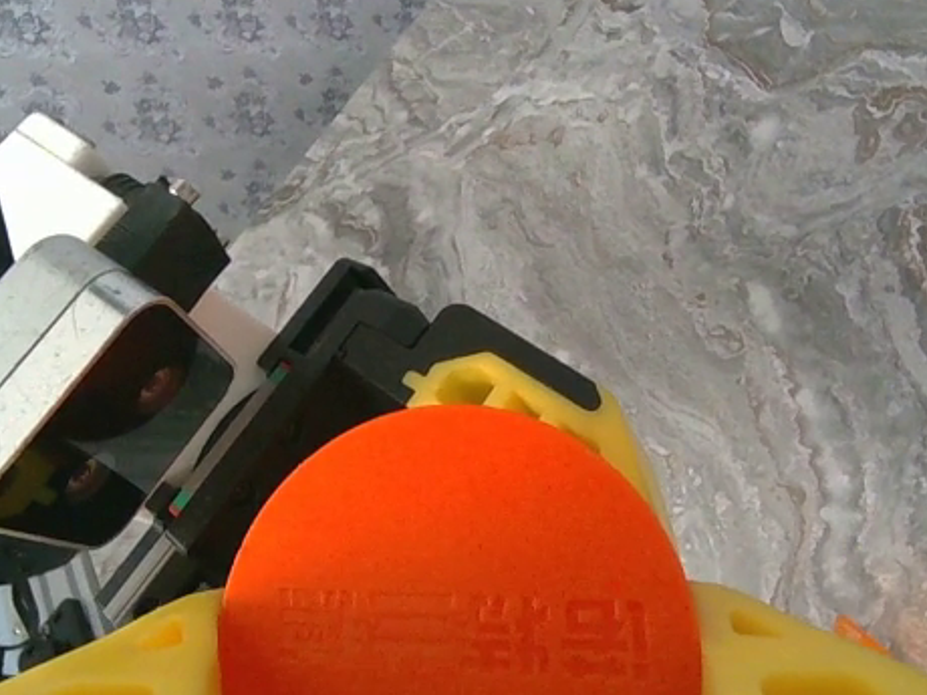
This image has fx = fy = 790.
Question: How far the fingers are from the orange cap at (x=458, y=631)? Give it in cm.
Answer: 2.1 centimetres

